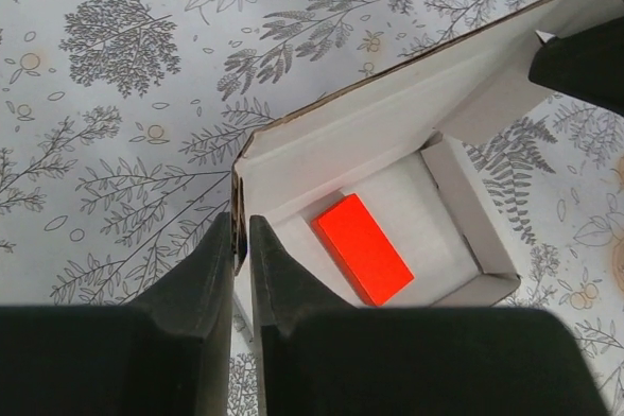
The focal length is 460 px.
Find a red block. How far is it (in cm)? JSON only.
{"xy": [379, 275], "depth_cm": 21.7}
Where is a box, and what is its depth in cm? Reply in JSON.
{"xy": [291, 160], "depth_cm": 14.5}
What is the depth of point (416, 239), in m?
0.24
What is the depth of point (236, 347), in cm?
21.4
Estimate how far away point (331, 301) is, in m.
0.08
